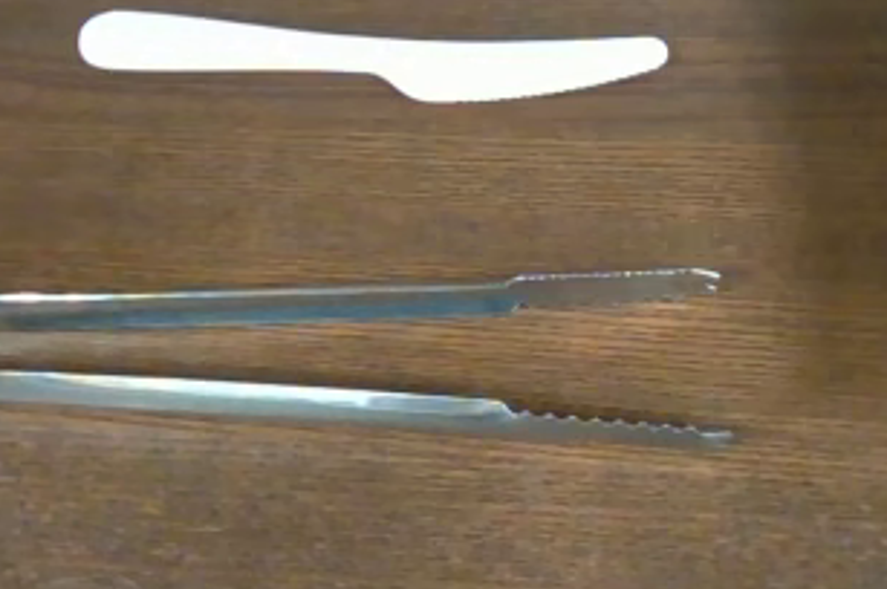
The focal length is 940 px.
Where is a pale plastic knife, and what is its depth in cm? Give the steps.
Location: (440, 70)
Endpoints: (78, 45), (629, 75)
Span in pixels = √((629 − 78)² + (75 − 45)²) = 552 px
True span ≈ 16.9 cm
Distance = focal length × true span / span in pixels = 940 × 16.9 / 552 = 28.8 cm
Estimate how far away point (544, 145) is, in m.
0.251
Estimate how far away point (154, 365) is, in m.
0.233
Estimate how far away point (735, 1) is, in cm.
26.8
